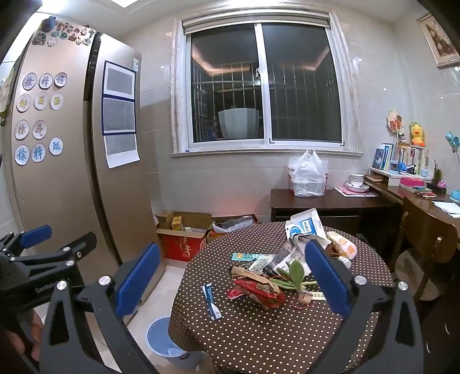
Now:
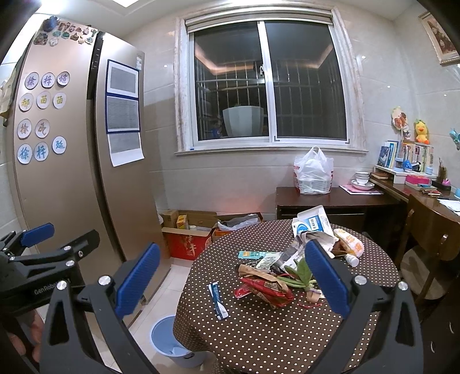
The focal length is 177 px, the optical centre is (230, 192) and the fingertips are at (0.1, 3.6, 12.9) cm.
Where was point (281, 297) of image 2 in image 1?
[273, 298]
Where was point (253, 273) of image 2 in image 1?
[246, 275]
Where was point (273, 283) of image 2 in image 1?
[265, 285]
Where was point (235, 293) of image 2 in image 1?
[229, 294]
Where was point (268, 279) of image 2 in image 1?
[260, 281]
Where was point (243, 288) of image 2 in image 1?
[236, 290]
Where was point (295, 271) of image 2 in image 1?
[287, 273]
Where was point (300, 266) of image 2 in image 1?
[293, 268]
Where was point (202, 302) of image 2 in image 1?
[196, 303]
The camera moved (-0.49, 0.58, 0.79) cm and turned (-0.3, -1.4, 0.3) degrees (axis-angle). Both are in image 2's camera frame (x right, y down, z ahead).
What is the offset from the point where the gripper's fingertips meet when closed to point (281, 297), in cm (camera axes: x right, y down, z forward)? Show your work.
Match in image 1: (273, 298)
Lens distortion: too large to triangulate
Depth by eye: about 26.1 cm
Right of the camera: about 9.0 cm
Down from the camera: about 18.4 cm
From the fingertips = (right, down, depth) - fingertips = (9.0, 18.4, 26.1) - (0.1, 3.6, 12.9) = (8.9, 14.8, 13.2) cm
Between the fingers? no
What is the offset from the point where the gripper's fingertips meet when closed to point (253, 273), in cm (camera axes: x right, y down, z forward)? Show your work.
Match in image 1: (246, 275)
Lens distortion: small
Corrected for the turn = (246, 275) rotated by (0.3, 1.4, -0.3) degrees = (251, 274)
Shift in x = 251 - 253 = -2 px, too small to triangulate
Depth by eye: about 29.8 cm
Right of the camera: about 4.2 cm
Down from the camera: about 14.9 cm
From the fingertips = (right, down, depth) - fingertips = (4.2, 14.9, 29.8) - (0.1, 3.6, 12.9) = (4.1, 11.3, 16.9) cm
Between the fingers? no
